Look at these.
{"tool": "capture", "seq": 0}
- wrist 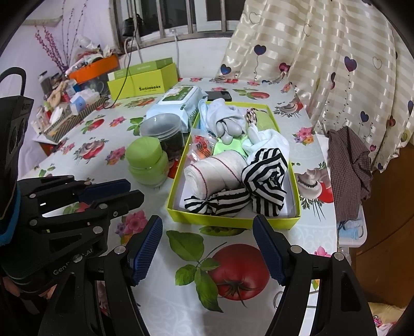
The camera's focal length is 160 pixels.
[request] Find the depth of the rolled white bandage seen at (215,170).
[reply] 17.9 centimetres
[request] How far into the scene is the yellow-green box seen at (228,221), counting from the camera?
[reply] 16.7 centimetres
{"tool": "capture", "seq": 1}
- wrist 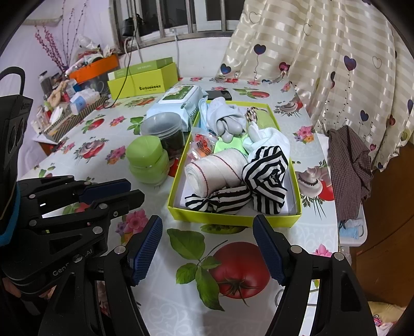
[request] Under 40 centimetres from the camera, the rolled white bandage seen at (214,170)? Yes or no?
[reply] Yes
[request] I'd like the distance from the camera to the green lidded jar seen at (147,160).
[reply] 19.2 centimetres
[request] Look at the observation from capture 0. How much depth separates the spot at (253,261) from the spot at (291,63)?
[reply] 26.1 centimetres
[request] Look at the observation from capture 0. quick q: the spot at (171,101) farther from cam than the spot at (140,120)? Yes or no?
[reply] No
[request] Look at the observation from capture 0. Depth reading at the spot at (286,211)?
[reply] 18.4 centimetres
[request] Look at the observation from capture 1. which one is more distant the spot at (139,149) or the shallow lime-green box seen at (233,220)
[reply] The spot at (139,149)
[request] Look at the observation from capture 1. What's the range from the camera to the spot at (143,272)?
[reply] 7.1 centimetres
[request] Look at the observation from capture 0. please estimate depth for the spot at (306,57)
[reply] 37.1 centimetres
